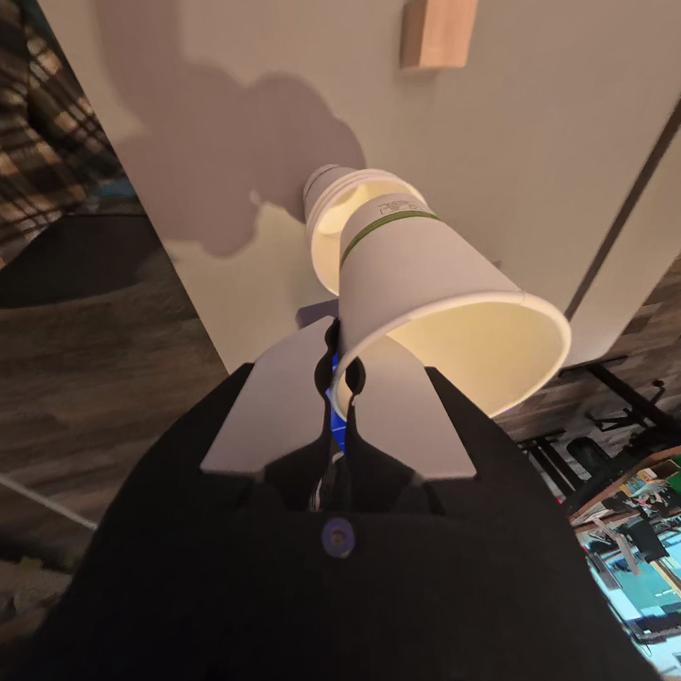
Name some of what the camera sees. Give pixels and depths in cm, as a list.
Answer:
- cube (435, 33): 20.7 cm

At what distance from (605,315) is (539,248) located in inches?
10.91

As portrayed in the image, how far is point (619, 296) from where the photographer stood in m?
0.52

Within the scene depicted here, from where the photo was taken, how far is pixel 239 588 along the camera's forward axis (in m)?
0.04

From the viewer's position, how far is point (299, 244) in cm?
32.0

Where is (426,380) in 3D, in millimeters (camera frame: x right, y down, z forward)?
(27, 13, 90)

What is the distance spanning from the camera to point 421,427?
0.244ft

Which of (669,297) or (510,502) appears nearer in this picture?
(510,502)

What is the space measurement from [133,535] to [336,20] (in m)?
0.33

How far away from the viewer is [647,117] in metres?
0.32

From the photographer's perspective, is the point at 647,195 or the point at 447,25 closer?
the point at 447,25

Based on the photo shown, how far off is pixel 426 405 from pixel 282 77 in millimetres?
285

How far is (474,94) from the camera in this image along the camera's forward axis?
0.884 ft

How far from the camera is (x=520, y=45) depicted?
0.25 metres

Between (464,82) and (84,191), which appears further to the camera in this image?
(84,191)

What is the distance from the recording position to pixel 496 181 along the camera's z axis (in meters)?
0.33

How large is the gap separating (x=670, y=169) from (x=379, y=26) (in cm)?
42.3

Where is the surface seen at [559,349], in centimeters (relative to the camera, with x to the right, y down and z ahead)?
(8.1, 0.3, 10.5)
